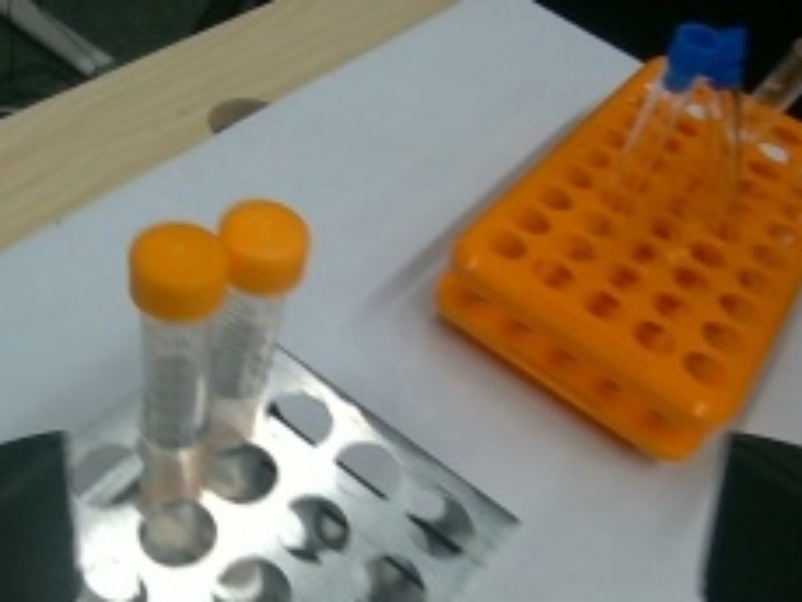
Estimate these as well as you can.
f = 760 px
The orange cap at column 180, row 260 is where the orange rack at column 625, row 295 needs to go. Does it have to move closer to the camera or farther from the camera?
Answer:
Closer
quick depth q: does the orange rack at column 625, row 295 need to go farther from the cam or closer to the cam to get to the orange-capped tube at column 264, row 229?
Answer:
Closer
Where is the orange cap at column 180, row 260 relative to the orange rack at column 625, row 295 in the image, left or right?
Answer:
Left
